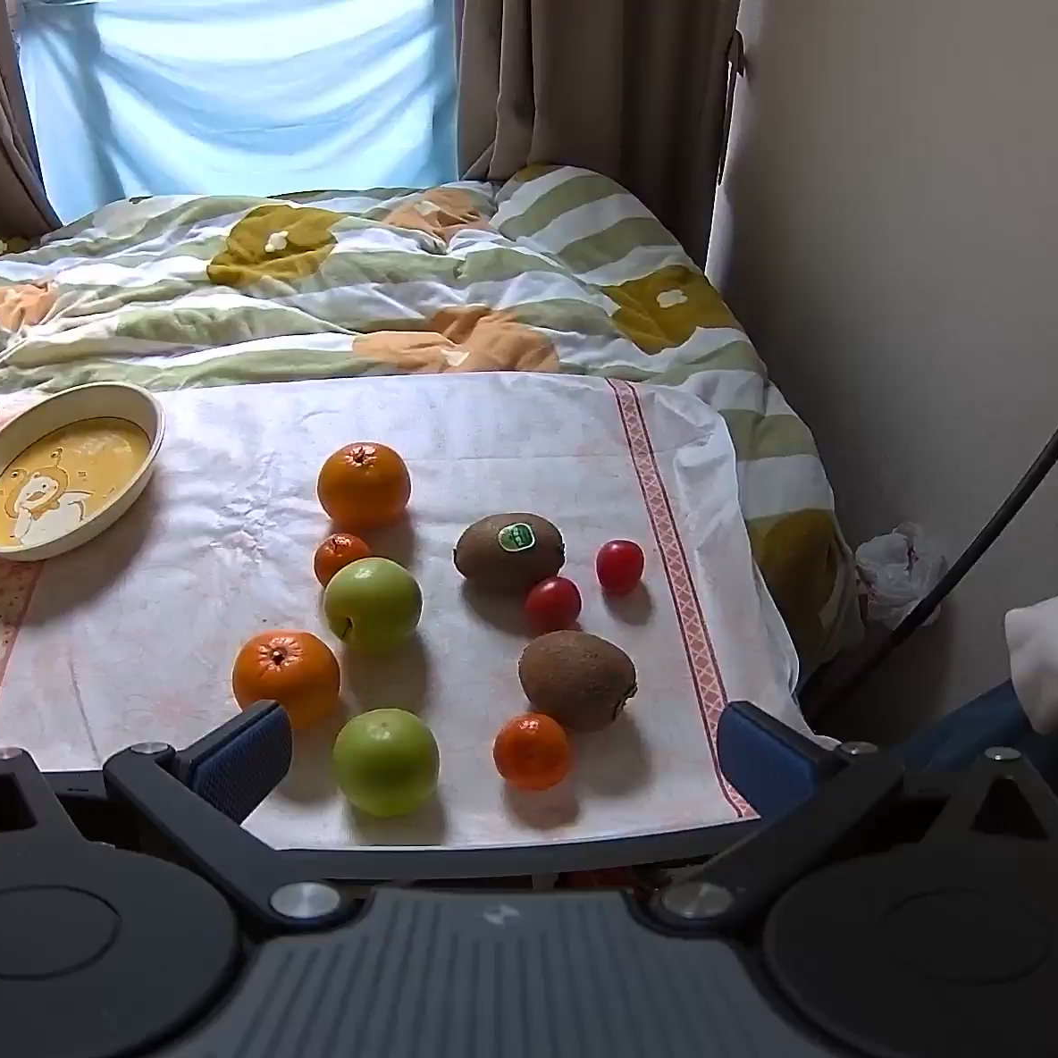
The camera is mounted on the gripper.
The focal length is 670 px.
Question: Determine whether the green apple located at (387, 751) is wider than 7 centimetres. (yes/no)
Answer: No

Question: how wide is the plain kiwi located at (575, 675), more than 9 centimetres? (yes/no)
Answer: No

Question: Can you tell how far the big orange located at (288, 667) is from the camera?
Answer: Looks like 32.5 centimetres.

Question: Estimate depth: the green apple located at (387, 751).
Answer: I'd say 29.9 centimetres.

